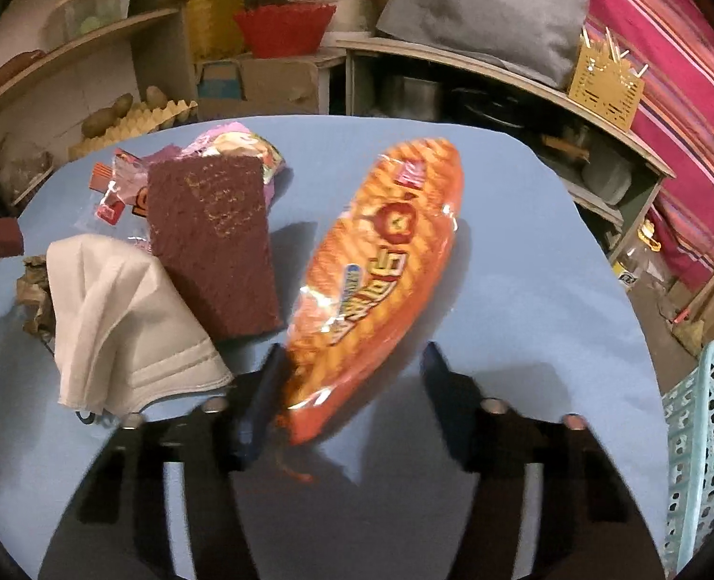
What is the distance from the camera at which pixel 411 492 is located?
0.310 feet

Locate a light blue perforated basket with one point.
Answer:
[697,454]

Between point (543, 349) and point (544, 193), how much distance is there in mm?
168

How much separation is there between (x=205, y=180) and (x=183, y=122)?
0.64m

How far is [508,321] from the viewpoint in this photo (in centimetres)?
14.2

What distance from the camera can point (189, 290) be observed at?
4.40 inches

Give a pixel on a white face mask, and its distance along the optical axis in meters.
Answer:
(113, 317), 0.085 meters

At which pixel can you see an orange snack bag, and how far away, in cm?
(379, 279), 11.1 cm

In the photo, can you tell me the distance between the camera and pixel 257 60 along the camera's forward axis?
431 mm

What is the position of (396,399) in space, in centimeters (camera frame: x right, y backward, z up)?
(1.7, -11.9, -4.7)

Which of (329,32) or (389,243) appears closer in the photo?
(389,243)

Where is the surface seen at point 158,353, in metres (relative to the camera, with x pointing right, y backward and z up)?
(-0.080, -0.097, -0.027)

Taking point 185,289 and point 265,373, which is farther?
point 185,289

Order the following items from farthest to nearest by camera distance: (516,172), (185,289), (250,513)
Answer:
(516,172) > (185,289) > (250,513)

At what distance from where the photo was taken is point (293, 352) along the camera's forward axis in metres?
0.11

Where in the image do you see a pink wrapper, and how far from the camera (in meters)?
(238, 144), 0.177 meters

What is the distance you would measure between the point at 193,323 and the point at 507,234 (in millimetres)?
196

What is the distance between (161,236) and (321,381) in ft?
0.29

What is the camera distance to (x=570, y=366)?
0.411 feet

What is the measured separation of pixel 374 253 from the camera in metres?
0.12

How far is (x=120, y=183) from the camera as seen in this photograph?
0.375 feet
